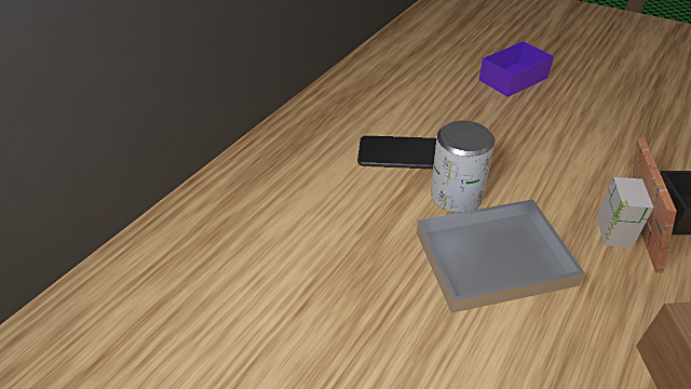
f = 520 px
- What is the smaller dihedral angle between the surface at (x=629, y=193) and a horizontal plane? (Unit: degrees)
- about 0 degrees
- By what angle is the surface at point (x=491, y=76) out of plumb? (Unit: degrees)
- about 0 degrees
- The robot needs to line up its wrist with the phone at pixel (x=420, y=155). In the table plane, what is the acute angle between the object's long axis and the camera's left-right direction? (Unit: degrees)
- about 6 degrees
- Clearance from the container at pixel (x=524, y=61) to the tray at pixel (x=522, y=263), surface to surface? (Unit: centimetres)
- about 29 cm
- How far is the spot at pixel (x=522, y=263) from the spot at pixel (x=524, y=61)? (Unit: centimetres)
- about 50 cm
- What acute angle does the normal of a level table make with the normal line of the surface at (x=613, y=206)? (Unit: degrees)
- about 90 degrees
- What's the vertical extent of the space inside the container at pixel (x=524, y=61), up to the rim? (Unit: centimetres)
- about 4 cm
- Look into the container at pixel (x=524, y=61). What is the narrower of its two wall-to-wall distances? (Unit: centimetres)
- about 7 cm
